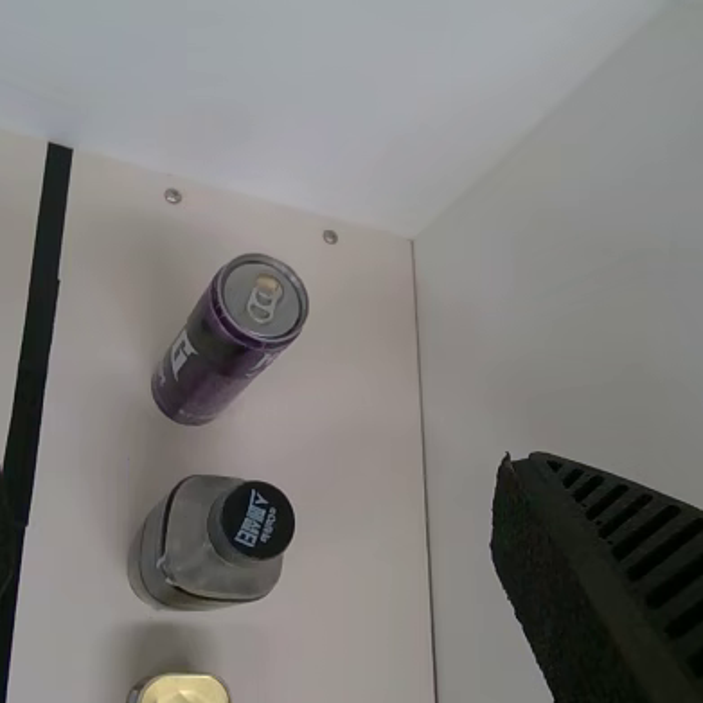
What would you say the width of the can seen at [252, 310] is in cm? 5.3
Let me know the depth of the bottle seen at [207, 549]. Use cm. 35.2
